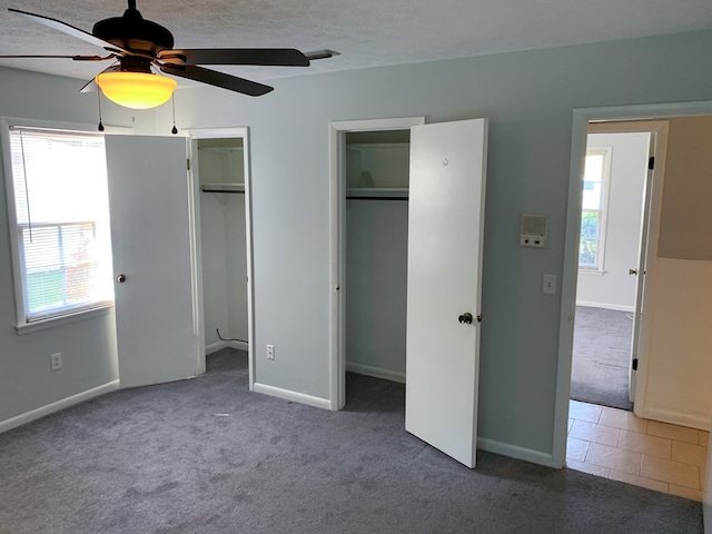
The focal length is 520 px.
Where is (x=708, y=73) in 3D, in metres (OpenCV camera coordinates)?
(1.71, -0.94, 2.53)

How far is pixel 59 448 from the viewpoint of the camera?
3.30 m

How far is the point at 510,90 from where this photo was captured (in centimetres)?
298

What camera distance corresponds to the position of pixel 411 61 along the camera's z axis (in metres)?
3.21

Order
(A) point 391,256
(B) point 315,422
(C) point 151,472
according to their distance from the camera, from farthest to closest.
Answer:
1. (A) point 391,256
2. (B) point 315,422
3. (C) point 151,472

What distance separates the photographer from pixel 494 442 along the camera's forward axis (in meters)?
3.30

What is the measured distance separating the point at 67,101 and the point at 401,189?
254 centimetres

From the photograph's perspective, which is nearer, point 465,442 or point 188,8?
point 188,8

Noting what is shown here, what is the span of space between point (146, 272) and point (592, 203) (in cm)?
578

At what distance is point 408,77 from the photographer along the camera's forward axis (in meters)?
3.28

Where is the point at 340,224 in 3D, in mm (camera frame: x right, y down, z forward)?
(-107, -304, 3684)

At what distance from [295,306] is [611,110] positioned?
2.46 metres

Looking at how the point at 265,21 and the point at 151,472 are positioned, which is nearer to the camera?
the point at 265,21

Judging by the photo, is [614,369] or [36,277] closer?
[36,277]

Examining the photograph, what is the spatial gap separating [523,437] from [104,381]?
3222mm

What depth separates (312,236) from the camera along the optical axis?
379 centimetres

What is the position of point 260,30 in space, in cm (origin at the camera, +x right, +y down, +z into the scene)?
(-46, -114, 251)

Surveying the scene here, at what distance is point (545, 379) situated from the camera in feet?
10.2

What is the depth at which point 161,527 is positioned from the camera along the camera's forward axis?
2551 mm

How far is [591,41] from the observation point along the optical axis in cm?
271

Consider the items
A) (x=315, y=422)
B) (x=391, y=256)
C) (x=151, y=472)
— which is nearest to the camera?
(x=151, y=472)

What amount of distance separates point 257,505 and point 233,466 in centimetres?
43

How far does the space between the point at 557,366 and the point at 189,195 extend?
3.09 metres
